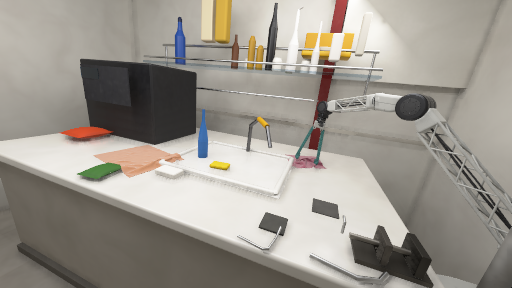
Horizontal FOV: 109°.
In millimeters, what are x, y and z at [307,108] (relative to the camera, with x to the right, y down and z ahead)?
(586, -404, 2106)

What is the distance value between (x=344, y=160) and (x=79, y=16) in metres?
3.188

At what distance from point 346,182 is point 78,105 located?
116.69 inches

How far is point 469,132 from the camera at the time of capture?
4.765 feet

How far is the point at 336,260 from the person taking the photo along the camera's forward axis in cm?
61.2

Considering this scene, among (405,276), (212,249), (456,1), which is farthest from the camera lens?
(456,1)

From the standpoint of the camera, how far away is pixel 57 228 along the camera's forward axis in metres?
1.178

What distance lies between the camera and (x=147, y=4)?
2.475m

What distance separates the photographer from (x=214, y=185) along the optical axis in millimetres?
994

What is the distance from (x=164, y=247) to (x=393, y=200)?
226.3cm

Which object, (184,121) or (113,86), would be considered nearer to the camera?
(113,86)

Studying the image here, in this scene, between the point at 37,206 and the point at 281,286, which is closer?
the point at 281,286

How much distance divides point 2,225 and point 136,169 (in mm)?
1755

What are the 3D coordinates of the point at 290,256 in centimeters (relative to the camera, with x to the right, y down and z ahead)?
(11.3, 37.0, 60.9)

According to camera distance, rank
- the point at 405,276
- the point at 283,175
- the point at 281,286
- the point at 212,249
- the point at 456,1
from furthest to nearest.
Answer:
the point at 456,1 → the point at 283,175 → the point at 212,249 → the point at 281,286 → the point at 405,276

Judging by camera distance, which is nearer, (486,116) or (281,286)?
(281,286)

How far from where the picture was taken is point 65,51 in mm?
2009

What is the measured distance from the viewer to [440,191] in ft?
5.378

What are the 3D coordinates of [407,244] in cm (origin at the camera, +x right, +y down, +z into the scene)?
(50.9, 33.8, 62.2)

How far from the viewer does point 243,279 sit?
2.422 ft

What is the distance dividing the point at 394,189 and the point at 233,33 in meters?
2.523

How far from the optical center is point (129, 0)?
2520mm

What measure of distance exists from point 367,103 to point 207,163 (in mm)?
1034
